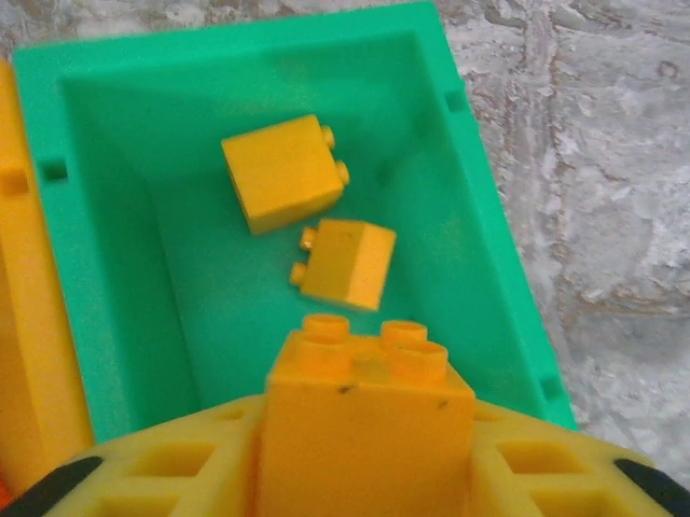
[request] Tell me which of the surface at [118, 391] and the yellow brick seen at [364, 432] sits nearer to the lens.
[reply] the yellow brick seen at [364, 432]
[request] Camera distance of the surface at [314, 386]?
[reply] approx. 6 centimetres
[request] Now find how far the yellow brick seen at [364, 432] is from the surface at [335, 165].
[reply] approx. 12 centimetres
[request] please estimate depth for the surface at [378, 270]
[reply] approx. 16 centimetres
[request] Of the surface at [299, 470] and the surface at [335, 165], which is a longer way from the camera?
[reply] the surface at [335, 165]
